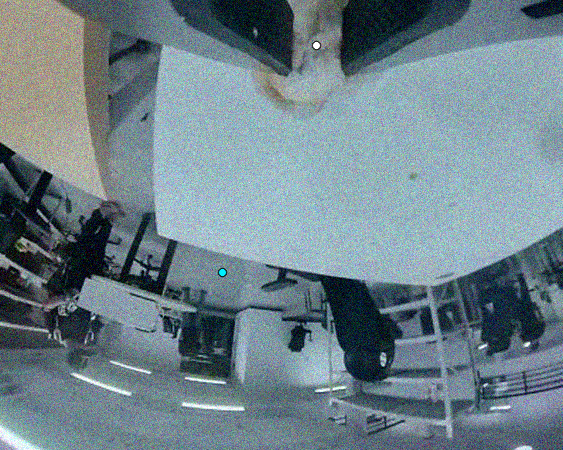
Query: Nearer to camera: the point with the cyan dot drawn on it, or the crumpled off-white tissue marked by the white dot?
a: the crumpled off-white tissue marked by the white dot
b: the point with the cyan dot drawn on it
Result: a
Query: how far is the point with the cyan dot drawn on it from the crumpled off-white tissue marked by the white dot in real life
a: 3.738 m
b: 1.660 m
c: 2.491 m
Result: a
